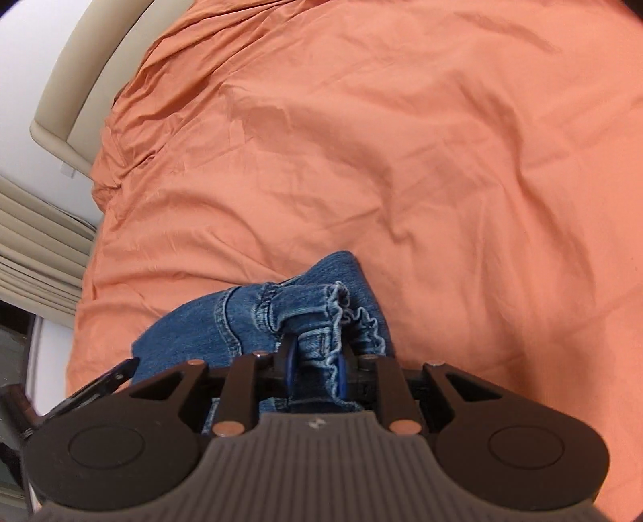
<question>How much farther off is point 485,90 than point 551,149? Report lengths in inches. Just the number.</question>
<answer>1.4</answer>
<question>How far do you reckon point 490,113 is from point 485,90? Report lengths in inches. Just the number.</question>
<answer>0.9</answer>
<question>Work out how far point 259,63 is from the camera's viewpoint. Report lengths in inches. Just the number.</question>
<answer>15.7</answer>
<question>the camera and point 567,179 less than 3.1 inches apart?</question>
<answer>No.</answer>
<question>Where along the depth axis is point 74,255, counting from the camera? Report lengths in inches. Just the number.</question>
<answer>46.9</answer>
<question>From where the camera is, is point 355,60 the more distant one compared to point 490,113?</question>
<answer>Yes.</answer>
